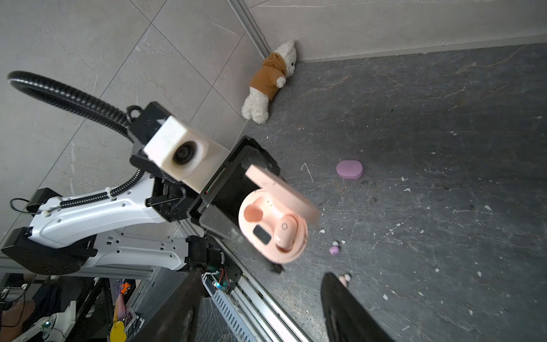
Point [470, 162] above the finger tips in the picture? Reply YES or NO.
YES.
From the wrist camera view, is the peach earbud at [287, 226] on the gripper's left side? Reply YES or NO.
NO.
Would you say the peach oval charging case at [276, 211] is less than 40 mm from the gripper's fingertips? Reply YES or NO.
NO.
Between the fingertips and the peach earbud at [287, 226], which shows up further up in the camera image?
The peach earbud at [287, 226].
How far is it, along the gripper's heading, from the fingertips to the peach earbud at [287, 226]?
4.1 cm.
